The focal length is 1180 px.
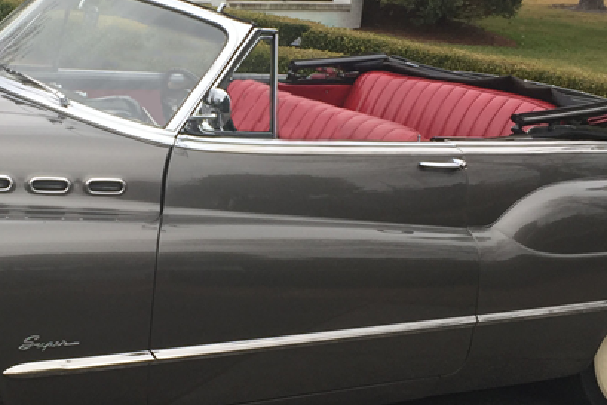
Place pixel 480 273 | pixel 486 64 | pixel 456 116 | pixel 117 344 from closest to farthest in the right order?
pixel 117 344 < pixel 480 273 < pixel 456 116 < pixel 486 64

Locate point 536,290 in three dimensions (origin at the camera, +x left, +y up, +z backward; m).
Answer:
(-0.84, -0.32, -4.48)

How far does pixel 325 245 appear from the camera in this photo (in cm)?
392

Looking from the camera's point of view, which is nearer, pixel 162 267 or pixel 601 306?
pixel 162 267

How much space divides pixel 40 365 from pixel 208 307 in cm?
58

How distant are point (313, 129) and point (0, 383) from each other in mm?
1770

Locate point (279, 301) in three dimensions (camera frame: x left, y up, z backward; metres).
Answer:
(0.08, -0.32, -3.80)

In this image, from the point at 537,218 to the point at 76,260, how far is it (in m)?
1.89

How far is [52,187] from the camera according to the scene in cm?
342

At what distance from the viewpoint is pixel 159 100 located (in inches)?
152

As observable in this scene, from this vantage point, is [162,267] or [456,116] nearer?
[162,267]

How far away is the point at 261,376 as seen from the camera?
3837 millimetres

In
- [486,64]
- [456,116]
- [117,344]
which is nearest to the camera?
[117,344]

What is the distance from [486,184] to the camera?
174 inches

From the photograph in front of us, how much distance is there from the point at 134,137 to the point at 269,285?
2.08ft

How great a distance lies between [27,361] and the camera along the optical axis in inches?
129

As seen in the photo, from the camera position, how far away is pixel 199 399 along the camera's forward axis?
12.2ft

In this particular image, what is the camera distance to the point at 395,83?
5673 mm

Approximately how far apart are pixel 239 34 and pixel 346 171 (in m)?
0.59

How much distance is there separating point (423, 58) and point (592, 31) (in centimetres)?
1149

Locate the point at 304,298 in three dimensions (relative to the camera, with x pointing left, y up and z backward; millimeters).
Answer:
(-2, -312, -3861)

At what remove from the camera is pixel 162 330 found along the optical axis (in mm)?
3548

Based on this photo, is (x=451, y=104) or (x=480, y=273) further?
(x=451, y=104)
